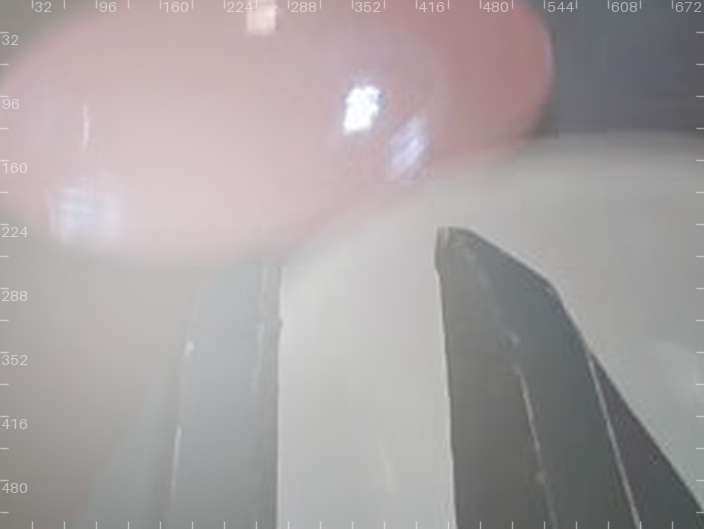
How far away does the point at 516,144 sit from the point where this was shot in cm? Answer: about 32.7 centimeters
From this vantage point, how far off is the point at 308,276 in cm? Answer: about 22.1 centimeters
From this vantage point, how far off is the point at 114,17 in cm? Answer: about 41.7 centimeters
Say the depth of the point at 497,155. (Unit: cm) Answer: about 30.7 centimeters
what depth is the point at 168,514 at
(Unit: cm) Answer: about 7.4 centimeters
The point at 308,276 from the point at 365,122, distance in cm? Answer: about 14.1 centimeters
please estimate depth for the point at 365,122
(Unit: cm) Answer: about 35.3 centimeters
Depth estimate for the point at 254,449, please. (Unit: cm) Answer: about 7.8 centimeters
